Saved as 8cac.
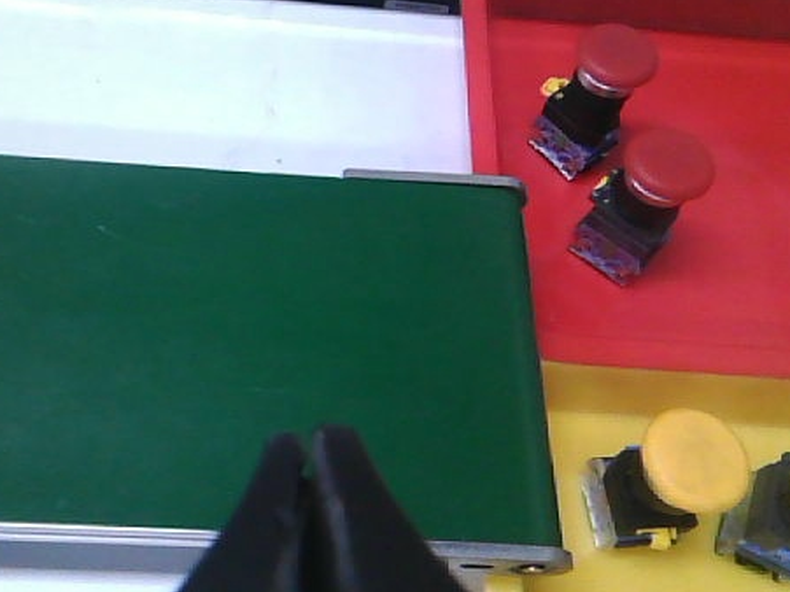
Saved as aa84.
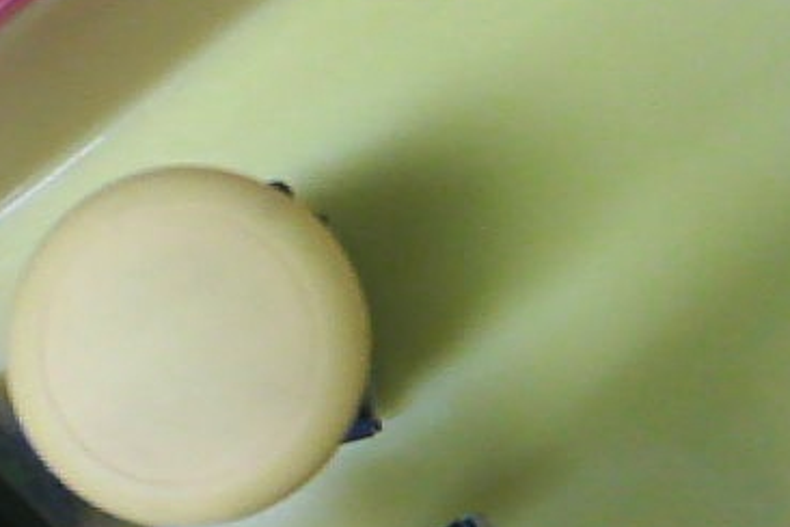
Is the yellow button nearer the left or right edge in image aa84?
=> Left
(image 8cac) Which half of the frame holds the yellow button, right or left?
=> Right
